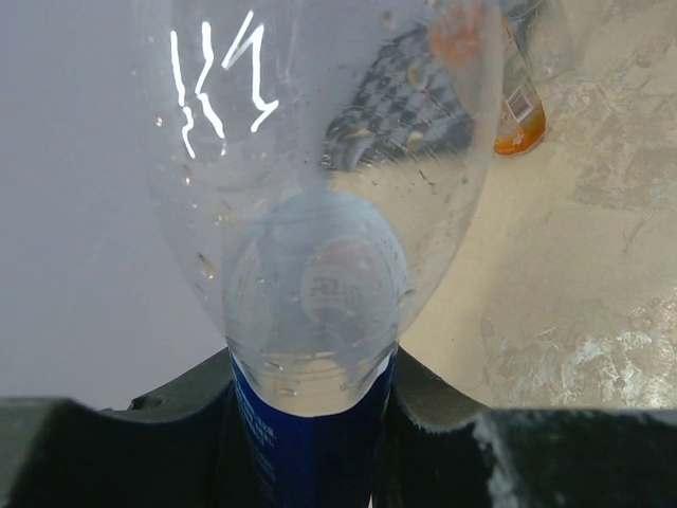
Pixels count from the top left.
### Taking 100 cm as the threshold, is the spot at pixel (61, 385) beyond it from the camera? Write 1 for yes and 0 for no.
0

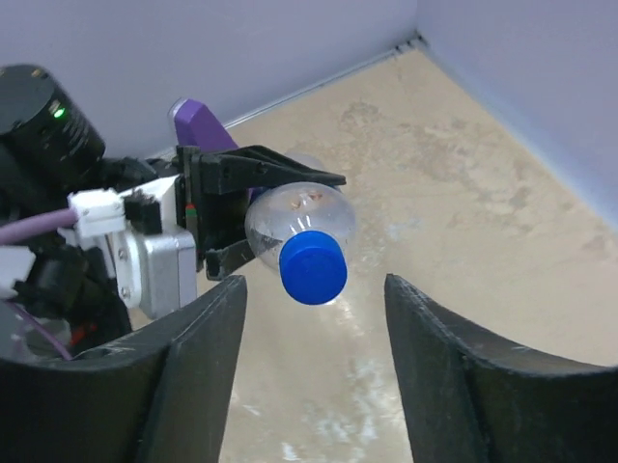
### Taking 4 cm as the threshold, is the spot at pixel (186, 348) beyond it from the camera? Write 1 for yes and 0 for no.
1

